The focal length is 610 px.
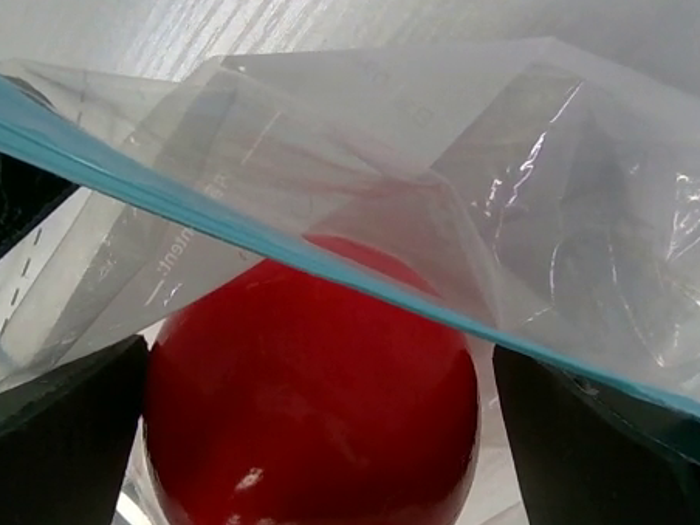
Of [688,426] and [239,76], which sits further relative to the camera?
[239,76]

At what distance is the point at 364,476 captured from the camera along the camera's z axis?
0.11m

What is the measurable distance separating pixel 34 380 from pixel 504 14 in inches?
5.07

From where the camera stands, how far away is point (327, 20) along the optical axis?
0.516 ft

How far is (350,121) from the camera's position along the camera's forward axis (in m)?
0.16

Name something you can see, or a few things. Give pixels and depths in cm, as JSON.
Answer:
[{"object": "tomato", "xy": [310, 429], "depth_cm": 10.9}]

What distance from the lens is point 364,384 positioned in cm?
11.2

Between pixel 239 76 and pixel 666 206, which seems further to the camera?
pixel 239 76

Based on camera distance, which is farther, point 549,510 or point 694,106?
point 694,106

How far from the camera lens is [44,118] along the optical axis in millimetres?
83

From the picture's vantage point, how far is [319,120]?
16.5 cm

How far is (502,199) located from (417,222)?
0.92 inches

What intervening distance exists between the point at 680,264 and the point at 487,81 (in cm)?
6.4

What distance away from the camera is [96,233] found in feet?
0.65

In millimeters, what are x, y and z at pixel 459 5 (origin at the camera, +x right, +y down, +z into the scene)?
(26, -62, 148)

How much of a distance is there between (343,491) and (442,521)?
0.087 feet

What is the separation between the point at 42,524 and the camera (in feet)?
0.30

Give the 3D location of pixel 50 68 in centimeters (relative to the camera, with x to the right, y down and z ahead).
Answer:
(-9.4, -6.0, 18.6)
